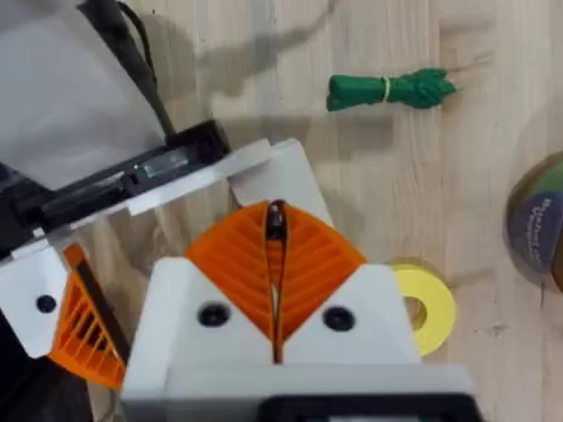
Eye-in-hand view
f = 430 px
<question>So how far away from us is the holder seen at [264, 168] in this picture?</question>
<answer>Roughly 21.1 centimeters</answer>
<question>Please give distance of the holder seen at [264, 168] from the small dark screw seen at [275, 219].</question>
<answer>Roughly 3.7 centimeters</answer>
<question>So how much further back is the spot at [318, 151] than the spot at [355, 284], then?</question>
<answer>Roughly 22.9 centimeters</answer>
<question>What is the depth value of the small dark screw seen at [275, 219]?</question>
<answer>Roughly 18.4 centimeters</answer>
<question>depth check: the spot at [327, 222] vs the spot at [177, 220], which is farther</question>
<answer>The spot at [177, 220]</answer>
